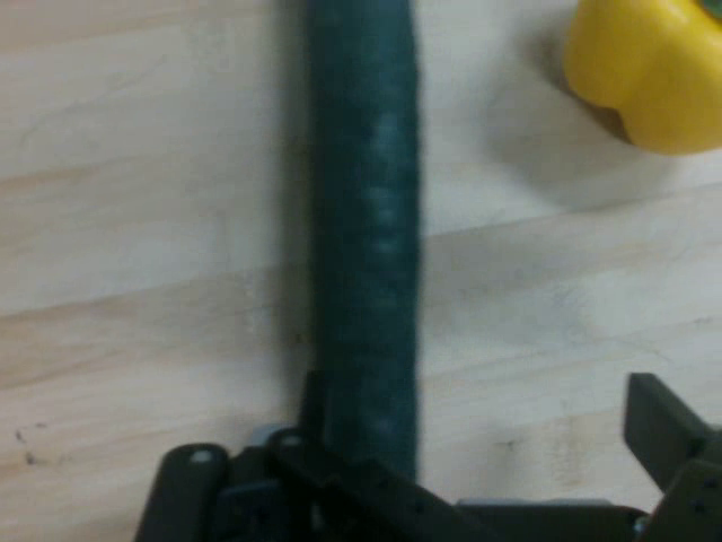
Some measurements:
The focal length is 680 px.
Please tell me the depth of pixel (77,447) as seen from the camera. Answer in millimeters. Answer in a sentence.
The z-distance from the camera to pixel (77,447) is 223 mm.
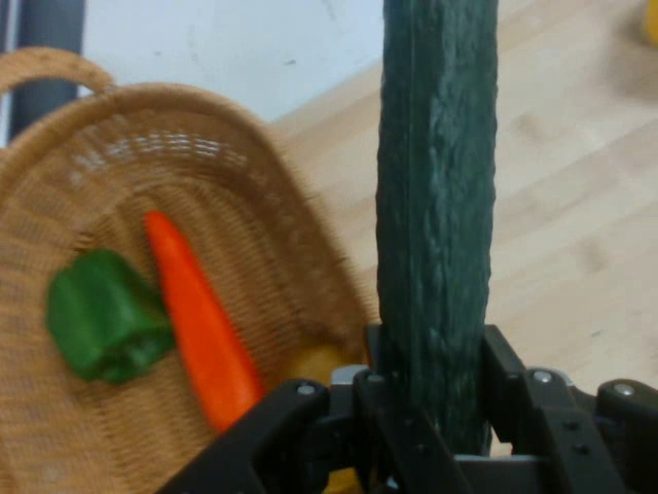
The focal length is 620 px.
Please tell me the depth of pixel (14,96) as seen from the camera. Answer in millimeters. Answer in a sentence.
The z-distance from the camera to pixel (14,96) is 518 mm.
